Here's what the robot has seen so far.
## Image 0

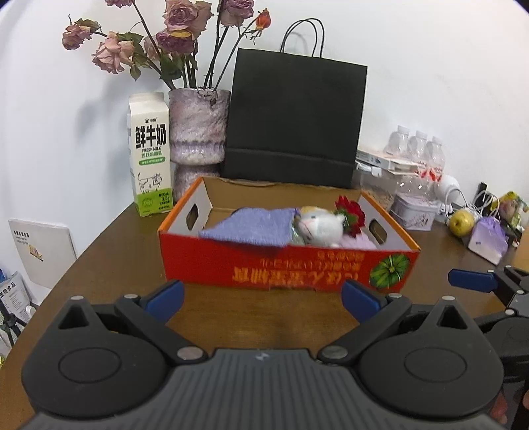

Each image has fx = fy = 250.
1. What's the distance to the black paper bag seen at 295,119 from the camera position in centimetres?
42.1
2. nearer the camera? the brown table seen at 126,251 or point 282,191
brown table seen at 126,251
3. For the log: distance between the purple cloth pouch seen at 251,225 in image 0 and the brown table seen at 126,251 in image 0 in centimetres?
19.9
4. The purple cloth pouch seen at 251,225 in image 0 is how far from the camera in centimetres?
29.1
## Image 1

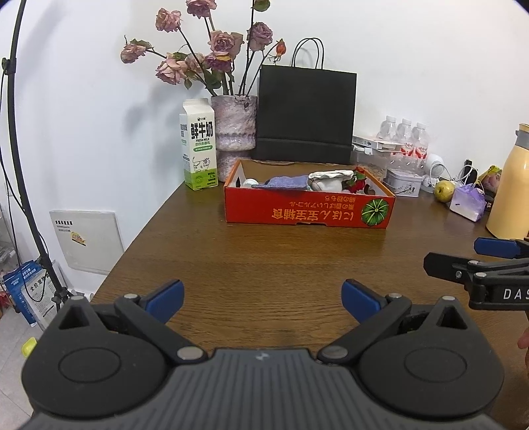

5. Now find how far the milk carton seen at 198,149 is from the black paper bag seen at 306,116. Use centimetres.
27.9
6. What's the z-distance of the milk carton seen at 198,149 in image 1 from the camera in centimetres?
56.6
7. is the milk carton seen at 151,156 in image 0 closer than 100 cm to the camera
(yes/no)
Yes.
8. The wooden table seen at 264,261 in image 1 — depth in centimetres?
35.2
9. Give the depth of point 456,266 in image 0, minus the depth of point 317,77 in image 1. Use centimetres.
-17.0
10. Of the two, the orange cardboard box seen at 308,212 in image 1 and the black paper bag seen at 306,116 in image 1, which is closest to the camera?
orange cardboard box
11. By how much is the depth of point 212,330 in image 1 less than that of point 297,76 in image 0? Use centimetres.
14.9
